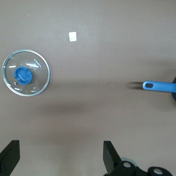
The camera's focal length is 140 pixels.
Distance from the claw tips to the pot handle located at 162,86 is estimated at 0.450m.
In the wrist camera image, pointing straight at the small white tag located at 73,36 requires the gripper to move up.
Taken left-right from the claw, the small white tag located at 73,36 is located 0.017m to the right.
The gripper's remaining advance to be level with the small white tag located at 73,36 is 0.364m.
